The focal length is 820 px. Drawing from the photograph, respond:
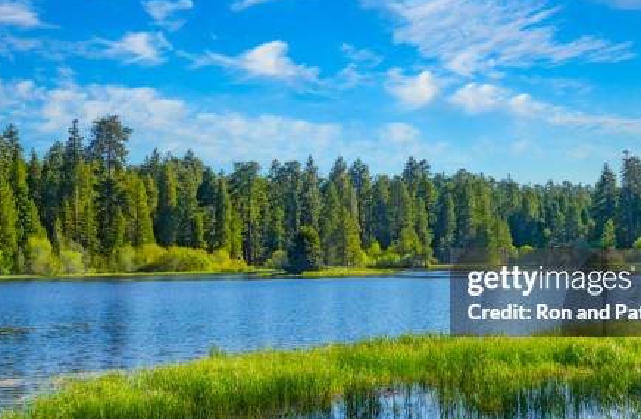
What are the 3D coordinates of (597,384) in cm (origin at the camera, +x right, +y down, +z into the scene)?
(548, 346, 1596)

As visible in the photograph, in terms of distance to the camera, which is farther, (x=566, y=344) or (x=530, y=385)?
(x=566, y=344)

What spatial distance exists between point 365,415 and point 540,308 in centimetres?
2448

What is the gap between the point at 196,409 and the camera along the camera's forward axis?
1468 cm

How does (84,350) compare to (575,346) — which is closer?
(575,346)

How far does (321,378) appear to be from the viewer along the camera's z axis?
16972 millimetres

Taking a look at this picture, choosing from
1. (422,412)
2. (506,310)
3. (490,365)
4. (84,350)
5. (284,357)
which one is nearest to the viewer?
(422,412)

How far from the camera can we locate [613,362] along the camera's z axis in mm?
18468

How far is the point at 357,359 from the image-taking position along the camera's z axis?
65.1ft

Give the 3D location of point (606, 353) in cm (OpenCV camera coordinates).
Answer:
(686, 346, 1934)

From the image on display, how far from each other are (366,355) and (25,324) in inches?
1035

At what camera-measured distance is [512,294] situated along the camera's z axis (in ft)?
180

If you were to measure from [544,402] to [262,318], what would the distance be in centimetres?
3019

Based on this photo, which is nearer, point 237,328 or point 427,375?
point 427,375

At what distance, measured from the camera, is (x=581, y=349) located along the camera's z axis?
64.2ft

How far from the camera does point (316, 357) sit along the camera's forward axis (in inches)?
810

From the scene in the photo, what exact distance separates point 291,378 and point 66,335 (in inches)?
850

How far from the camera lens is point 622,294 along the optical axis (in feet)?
103

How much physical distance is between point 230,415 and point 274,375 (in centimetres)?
233

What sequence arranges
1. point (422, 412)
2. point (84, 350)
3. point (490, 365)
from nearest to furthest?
point (422, 412) < point (490, 365) < point (84, 350)

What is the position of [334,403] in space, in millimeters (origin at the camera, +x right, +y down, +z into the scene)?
(280, 3809, 16149)

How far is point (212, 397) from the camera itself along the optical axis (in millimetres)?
15307

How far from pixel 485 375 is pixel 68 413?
26.8 ft
